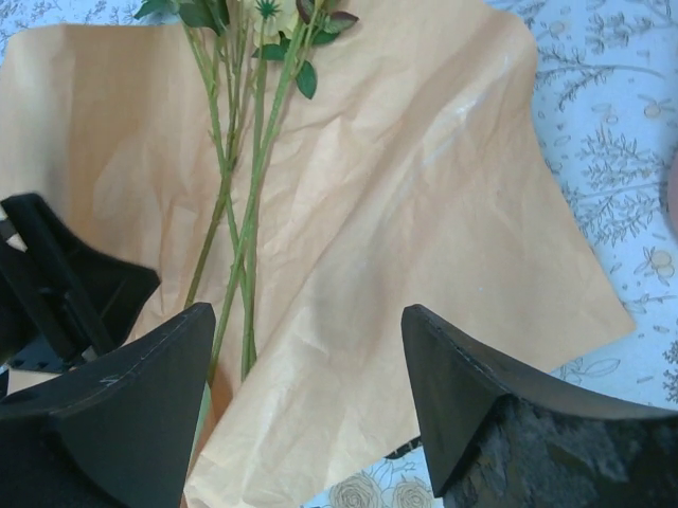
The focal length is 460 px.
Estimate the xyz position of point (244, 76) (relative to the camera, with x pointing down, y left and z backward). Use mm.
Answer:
(-167, 90, -428)

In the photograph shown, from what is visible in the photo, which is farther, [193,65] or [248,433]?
[193,65]

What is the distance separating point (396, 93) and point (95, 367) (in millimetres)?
334

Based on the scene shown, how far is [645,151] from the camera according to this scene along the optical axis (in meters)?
0.306

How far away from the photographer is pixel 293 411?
0.836 ft

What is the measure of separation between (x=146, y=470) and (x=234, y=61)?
0.415 metres

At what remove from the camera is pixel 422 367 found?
0.415ft

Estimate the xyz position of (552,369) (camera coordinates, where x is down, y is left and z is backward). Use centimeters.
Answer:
(7.5, -13.6, -30.1)

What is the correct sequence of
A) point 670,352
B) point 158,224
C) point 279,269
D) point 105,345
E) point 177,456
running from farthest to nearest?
point 158,224
point 279,269
point 670,352
point 105,345
point 177,456

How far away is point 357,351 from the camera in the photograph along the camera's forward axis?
0.265 m

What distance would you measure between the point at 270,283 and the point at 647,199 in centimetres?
27.2

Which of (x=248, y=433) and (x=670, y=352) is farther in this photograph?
(x=670, y=352)

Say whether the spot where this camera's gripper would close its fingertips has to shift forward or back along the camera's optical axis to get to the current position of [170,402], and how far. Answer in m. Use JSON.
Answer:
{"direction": "back", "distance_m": 0.046}

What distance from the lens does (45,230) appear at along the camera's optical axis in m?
0.218

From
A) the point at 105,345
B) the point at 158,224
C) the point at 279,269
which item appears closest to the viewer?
the point at 105,345

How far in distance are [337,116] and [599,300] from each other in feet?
0.777

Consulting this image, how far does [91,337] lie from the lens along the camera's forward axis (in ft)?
0.778

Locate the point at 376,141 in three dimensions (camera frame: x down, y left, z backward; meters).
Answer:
(-0.090, -0.029, -0.371)

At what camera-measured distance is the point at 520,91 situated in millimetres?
279

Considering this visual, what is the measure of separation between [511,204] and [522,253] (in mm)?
35

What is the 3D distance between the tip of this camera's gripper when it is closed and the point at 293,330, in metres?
0.113

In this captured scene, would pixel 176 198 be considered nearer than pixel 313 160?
No

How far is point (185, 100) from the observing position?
0.445 m

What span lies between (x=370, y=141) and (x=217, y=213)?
0.492ft

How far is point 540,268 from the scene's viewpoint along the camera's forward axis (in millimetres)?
313

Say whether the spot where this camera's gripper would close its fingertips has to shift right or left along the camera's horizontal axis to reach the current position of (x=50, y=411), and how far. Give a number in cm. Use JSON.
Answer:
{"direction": "left", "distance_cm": 3.0}

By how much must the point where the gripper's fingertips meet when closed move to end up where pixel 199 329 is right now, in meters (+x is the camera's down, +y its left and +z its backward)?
(0.002, 0.030, 0.019)
